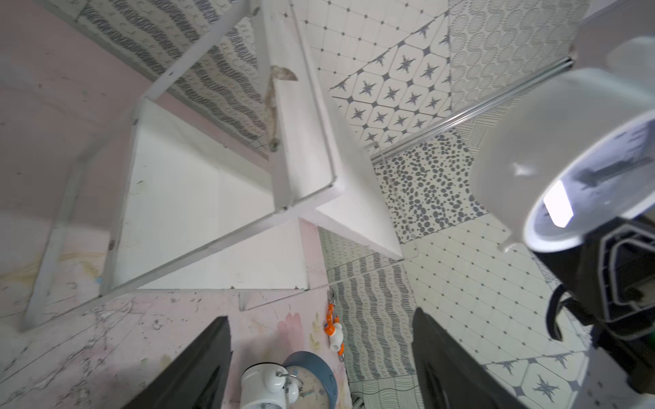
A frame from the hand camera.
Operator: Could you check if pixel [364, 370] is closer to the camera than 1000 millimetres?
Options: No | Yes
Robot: Yes
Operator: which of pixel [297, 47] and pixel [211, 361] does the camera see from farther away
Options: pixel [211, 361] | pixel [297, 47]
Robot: pixel [297, 47]
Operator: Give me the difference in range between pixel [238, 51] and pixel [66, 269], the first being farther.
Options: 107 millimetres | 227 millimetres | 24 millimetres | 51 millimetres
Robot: 227 millimetres
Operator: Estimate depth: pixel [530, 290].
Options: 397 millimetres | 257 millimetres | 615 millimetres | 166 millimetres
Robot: 615 millimetres
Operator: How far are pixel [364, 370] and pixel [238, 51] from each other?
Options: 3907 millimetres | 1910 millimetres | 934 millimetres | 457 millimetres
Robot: 934 millimetres
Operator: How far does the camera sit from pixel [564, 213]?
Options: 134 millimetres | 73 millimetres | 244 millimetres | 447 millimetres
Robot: 134 millimetres
